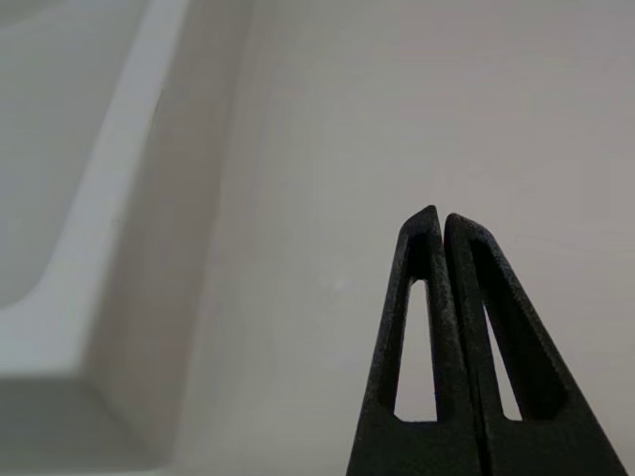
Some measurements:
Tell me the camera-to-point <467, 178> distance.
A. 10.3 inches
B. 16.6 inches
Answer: A. 10.3 inches
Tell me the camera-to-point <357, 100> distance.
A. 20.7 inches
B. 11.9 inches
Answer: B. 11.9 inches
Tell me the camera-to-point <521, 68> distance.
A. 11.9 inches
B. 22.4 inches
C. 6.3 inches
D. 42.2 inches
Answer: A. 11.9 inches
